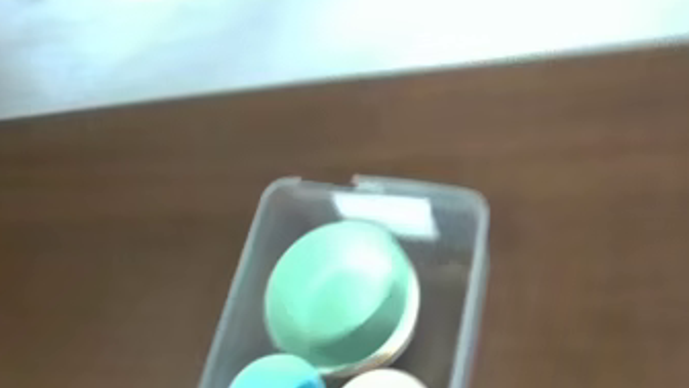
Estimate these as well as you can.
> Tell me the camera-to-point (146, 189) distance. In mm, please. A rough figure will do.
733
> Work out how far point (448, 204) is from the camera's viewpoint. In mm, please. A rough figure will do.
506
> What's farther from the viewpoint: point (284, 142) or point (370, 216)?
point (284, 142)
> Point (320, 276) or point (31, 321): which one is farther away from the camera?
point (31, 321)
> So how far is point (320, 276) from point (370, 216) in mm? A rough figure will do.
66
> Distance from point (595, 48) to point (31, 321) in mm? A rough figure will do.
631
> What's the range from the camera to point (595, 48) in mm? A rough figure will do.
622
